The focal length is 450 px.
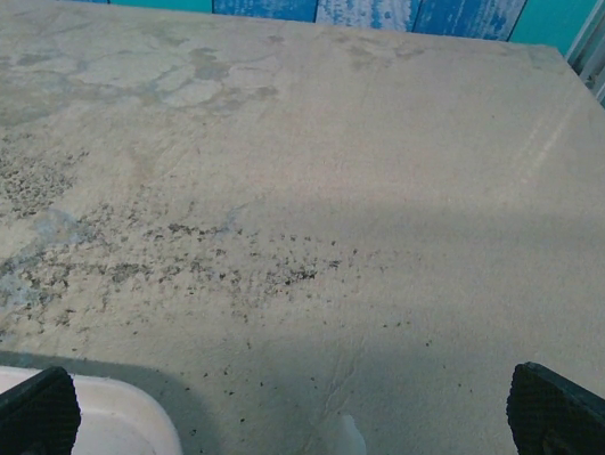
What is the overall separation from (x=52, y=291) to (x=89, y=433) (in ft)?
0.221

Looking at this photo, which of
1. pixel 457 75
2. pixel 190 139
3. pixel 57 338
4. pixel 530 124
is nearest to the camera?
pixel 57 338

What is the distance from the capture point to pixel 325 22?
1.388 ft

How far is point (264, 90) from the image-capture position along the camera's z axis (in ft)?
1.041

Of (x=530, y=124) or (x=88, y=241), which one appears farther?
(x=530, y=124)

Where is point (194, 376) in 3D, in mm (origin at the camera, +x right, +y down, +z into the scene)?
(-43, 59, 174)

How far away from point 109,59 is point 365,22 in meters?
0.235

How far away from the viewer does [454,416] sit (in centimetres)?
17.7

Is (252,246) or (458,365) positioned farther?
(252,246)

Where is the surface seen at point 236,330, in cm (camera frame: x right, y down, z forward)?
(-2.8, 4.4, 19.0)

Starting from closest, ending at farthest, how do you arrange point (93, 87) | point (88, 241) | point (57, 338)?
point (57, 338), point (88, 241), point (93, 87)

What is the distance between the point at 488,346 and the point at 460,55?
279 millimetres

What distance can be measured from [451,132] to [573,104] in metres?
0.122

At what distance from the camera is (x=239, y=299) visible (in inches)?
7.89

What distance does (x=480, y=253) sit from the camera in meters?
0.237

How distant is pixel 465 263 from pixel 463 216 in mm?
35

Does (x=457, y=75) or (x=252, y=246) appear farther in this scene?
(x=457, y=75)

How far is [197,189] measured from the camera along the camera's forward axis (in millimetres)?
243

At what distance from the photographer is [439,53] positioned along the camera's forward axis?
387mm

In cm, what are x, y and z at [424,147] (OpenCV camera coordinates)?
(7.9, -5.2, 29.3)

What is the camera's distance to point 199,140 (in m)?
0.271

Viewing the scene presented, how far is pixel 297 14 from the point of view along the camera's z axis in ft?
1.369

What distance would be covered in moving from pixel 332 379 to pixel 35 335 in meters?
0.122
